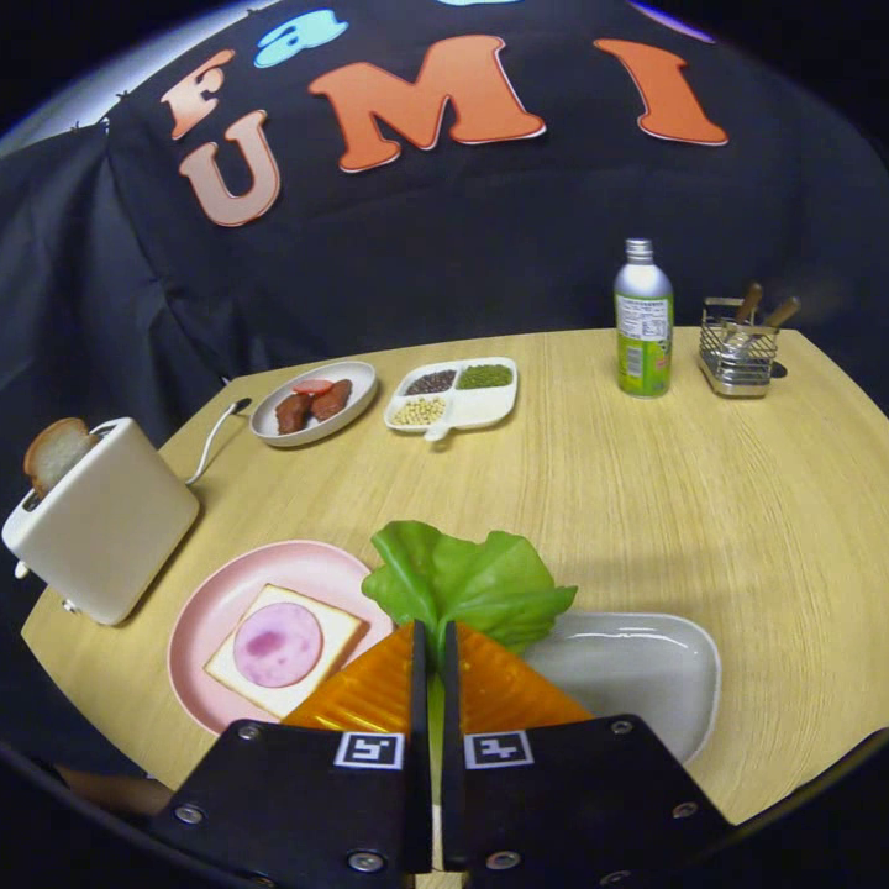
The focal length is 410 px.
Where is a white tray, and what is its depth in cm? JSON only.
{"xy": [478, 405], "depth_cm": 45.5}
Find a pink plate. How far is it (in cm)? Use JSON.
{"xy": [308, 566], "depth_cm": 31.6}
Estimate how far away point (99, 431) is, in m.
0.346
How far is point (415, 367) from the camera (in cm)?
61.3
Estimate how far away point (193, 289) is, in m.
0.879
